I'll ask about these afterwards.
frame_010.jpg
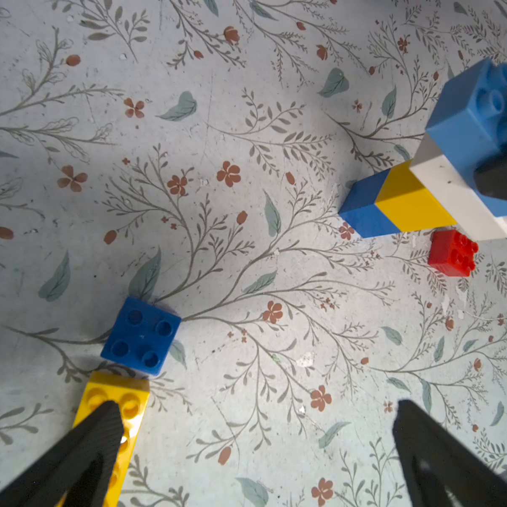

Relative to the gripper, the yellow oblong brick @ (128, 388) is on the left.
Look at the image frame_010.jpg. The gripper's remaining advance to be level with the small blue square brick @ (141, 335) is 55 mm.
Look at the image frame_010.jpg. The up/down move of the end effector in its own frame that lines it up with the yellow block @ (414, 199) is 39 mm up.
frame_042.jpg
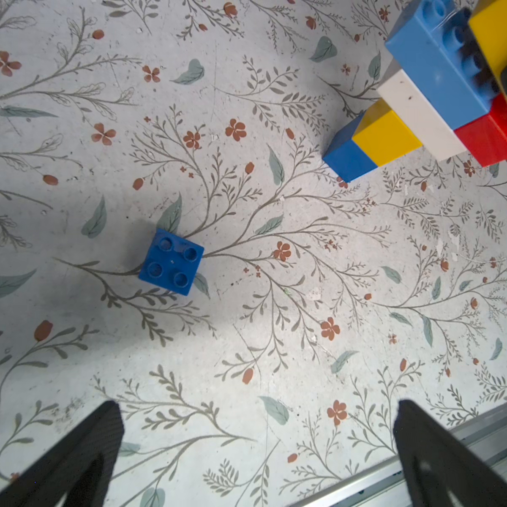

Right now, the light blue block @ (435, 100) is 177 mm from the gripper tips.
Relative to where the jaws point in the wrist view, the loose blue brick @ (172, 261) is 5 mm up.
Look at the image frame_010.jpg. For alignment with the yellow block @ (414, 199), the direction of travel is right.
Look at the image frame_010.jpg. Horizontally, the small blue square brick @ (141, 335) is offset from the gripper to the left.
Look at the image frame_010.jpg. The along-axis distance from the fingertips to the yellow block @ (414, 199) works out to 101 mm.
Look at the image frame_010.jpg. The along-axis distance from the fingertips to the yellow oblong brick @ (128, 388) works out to 42 mm.
